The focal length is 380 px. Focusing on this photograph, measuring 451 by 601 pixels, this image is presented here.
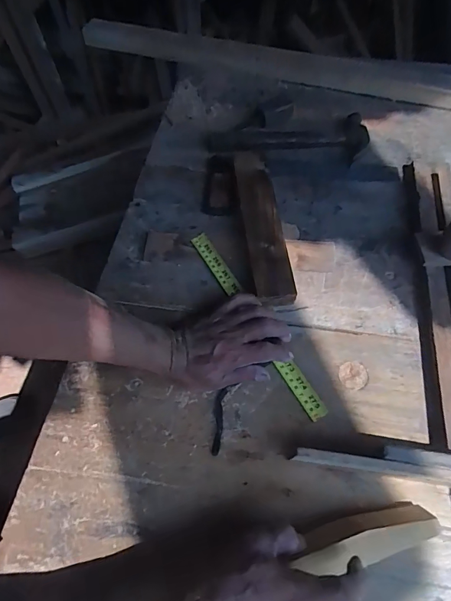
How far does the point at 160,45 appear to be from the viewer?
2.597 ft

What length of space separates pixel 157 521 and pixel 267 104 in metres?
0.646

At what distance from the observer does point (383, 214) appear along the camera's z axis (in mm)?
575

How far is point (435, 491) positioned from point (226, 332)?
0.907 ft

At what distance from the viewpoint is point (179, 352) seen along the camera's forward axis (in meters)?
0.423

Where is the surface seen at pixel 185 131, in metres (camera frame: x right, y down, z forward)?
(-0.073, -0.307, 0.691)

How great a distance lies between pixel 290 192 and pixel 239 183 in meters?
0.092

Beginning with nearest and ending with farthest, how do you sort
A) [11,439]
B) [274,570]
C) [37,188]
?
[274,570] < [11,439] < [37,188]

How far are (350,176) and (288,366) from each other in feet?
1.121

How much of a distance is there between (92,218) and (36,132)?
0.730 meters

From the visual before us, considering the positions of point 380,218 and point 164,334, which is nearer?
point 164,334

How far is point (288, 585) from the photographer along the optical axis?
0.297 m

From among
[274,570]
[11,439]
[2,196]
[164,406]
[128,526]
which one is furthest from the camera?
[2,196]

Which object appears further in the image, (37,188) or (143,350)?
(37,188)

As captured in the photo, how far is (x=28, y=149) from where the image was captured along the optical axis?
1569 millimetres

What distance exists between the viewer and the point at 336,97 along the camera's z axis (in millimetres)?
709

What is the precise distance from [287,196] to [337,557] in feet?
1.534

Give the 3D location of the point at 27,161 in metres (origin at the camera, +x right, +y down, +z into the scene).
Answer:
(-0.812, -0.570, 1.561)

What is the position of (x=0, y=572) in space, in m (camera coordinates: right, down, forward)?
(-0.221, 0.266, 0.373)

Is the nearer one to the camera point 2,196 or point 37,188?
point 37,188

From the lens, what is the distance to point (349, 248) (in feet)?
1.806

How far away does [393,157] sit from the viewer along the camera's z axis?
635mm

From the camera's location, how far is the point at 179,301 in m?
0.513
